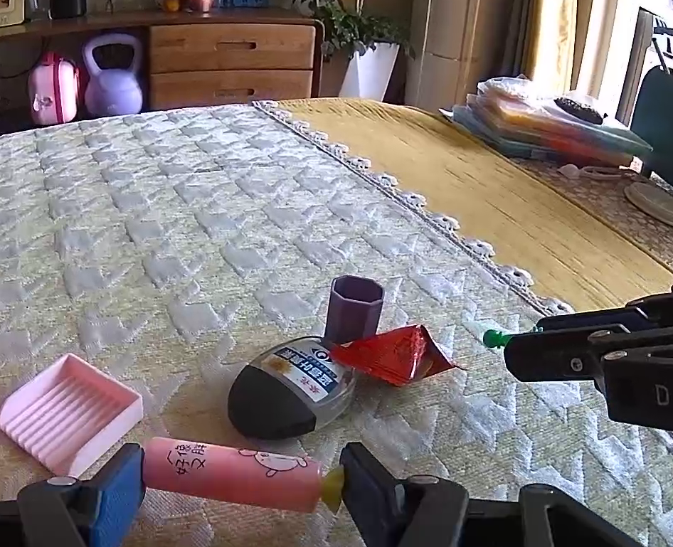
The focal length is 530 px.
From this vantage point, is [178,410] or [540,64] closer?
[178,410]

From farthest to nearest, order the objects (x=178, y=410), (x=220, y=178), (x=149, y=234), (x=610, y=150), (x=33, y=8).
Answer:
1. (x=33, y=8)
2. (x=610, y=150)
3. (x=220, y=178)
4. (x=149, y=234)
5. (x=178, y=410)

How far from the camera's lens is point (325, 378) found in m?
0.195

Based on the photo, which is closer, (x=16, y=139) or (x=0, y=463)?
(x=0, y=463)

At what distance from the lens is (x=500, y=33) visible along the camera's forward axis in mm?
1634

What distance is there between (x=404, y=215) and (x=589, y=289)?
134mm

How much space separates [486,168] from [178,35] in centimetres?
121.7

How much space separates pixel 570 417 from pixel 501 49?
1.728m

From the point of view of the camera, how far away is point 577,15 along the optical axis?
148.6 cm

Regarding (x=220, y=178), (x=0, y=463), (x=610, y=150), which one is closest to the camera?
(x=0, y=463)

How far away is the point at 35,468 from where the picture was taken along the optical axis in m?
0.156

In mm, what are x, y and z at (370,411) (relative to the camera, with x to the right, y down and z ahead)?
(14, 54, 206)

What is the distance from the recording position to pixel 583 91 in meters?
1.620

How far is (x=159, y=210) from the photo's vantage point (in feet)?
1.071

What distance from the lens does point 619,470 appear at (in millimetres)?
194

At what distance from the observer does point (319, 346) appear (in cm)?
21.0

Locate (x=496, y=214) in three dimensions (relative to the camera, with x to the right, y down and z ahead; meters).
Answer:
(0.123, -0.046, 0.394)

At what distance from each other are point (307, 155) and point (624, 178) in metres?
0.391

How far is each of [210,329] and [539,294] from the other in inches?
7.55

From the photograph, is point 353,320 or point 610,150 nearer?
point 353,320

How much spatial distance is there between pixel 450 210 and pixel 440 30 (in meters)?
1.534

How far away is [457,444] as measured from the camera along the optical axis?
0.647ft

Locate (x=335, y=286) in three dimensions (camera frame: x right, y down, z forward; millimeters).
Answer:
(0, 5, 215)
